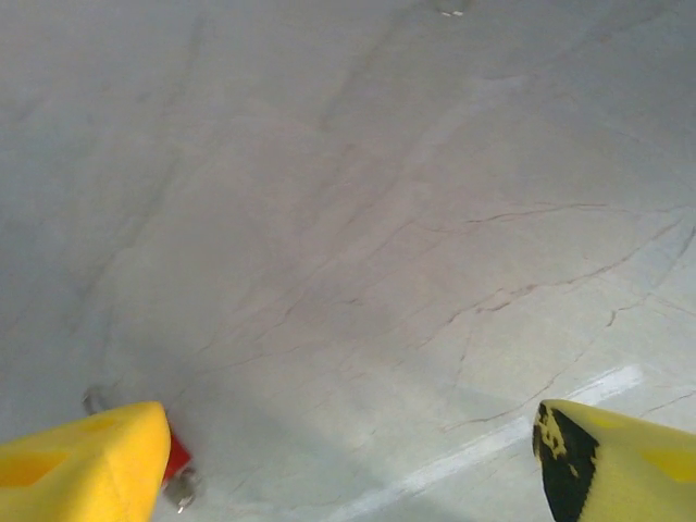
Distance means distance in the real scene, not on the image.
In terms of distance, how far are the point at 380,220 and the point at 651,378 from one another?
0.603 ft

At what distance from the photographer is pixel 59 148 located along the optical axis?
14.02 inches

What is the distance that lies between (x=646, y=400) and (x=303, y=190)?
0.24 metres

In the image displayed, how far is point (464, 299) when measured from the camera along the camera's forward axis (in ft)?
0.89

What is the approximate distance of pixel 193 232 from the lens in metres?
0.32

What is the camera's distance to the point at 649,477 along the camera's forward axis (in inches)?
2.47

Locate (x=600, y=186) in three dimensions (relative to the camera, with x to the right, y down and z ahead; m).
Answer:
(0.148, -0.043, 0.242)

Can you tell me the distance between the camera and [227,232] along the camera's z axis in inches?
12.41

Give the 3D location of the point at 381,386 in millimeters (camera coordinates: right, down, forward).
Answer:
(26, 84, 290)

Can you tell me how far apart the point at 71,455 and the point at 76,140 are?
14.04 inches

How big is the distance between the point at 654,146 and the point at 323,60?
0.670 feet

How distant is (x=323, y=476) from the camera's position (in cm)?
30.9

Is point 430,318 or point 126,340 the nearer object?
point 430,318

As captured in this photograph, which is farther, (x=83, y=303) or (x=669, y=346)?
(x=83, y=303)

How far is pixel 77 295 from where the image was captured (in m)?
0.36

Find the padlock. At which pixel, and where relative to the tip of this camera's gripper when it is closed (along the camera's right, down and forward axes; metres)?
(177, 455), offset (-0.134, 0.120, 0.248)

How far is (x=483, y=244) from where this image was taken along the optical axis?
0.26 meters

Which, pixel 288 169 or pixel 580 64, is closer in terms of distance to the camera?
pixel 580 64

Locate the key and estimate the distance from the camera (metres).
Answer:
(183, 489), 0.345 metres
